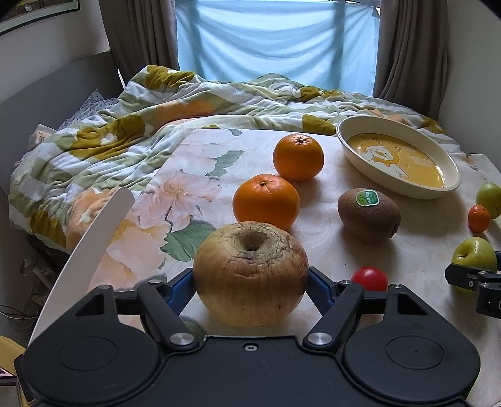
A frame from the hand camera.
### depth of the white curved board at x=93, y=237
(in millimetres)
About 178 millimetres

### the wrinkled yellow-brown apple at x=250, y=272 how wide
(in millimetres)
About 63 millimetres

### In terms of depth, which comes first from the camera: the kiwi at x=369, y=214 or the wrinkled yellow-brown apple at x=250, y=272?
The wrinkled yellow-brown apple

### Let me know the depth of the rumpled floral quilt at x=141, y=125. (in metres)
About 0.789 metres

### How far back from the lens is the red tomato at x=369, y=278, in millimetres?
About 148 millimetres

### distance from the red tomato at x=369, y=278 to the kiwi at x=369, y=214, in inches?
About 2.2 inches

